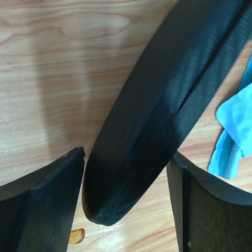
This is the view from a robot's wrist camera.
Does the small cloth located at (x=249, y=113) lie on the left-hand or right-hand side of the gripper?
Answer:
Right
Does the case located at (x=160, y=105) lie on the left-hand or right-hand side of the gripper?
Answer:
Right
With 60 millimeters more along my pointing direction, would I still be short of the small cloth located at (x=249, y=113)? Reply YES or NO.
Answer:
NO
